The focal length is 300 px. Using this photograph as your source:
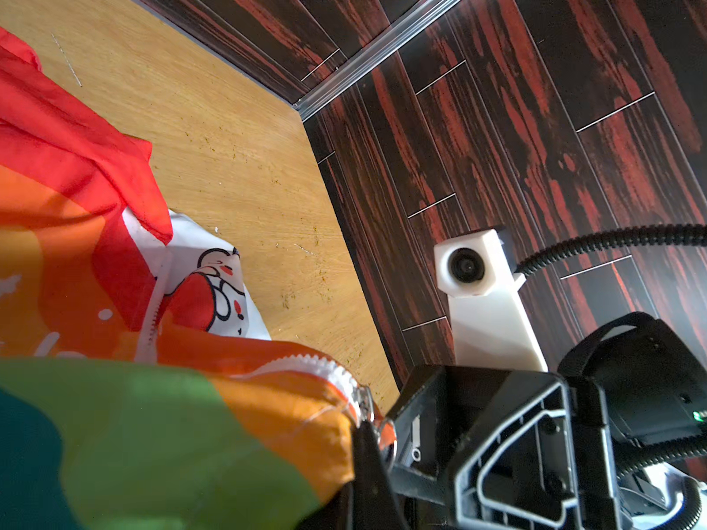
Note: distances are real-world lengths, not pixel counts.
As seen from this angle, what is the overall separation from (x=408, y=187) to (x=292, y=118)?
30.5 centimetres

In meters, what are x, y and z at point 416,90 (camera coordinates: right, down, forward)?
(0.139, -0.360, 0.666)

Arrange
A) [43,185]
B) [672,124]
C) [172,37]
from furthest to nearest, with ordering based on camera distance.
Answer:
[672,124] > [172,37] > [43,185]

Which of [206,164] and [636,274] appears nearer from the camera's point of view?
[206,164]

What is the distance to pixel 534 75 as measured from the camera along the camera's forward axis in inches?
22.52

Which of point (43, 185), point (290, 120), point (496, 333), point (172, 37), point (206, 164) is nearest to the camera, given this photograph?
point (496, 333)

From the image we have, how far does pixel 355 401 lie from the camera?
9.7 centimetres

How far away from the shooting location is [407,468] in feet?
0.434

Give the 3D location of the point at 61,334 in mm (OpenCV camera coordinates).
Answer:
(-195, 43, 195)

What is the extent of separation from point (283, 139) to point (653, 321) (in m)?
0.608

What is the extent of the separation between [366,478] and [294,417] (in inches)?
0.92

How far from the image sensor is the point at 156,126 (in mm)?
357

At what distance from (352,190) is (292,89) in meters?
0.264

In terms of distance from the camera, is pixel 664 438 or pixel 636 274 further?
pixel 636 274

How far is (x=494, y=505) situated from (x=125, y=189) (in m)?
0.282

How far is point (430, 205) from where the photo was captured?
66.3 centimetres

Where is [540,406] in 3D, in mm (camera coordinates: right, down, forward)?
(79, 56, 127)

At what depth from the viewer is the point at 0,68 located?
18.7cm

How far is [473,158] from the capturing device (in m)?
0.622

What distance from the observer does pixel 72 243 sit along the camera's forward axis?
196mm

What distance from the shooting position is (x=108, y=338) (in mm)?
214

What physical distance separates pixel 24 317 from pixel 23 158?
0.314 feet

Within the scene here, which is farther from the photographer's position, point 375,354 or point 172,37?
point 375,354
